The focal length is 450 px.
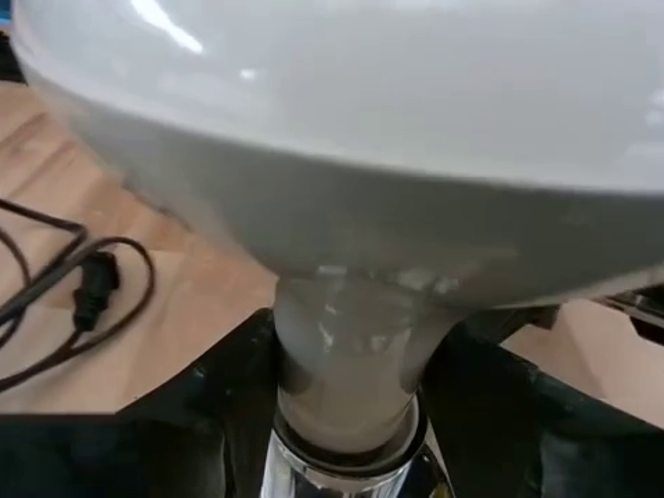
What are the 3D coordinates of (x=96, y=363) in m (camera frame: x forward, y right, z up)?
(0.187, -0.103, -0.050)

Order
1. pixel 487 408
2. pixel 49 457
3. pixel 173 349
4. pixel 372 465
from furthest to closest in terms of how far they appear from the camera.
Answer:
pixel 173 349 > pixel 372 465 > pixel 487 408 > pixel 49 457

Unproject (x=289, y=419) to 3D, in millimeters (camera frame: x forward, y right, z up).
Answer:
(98, -9, -38)

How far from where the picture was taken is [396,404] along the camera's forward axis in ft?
0.296

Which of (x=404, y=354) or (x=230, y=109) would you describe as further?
(x=404, y=354)

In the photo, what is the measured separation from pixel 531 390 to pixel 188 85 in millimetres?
63

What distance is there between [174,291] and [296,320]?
0.568 ft

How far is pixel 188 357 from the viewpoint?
198 mm

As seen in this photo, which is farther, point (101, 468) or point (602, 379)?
point (602, 379)

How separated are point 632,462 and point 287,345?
0.053 meters

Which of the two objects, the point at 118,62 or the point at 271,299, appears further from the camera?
the point at 271,299

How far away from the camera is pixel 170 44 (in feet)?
0.160

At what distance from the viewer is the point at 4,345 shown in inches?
7.32

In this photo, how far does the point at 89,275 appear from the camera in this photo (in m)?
0.221

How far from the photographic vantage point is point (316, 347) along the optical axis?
7.7cm

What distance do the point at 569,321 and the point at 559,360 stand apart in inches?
1.32

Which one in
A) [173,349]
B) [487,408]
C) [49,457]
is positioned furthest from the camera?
[173,349]

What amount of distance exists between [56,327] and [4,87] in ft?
1.043

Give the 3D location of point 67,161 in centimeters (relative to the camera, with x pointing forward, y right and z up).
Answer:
(30.9, -19.2, 6.4)

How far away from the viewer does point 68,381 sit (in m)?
0.178

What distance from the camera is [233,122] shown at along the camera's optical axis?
0.151 ft

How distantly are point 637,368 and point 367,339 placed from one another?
232mm

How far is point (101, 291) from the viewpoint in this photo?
0.215 meters
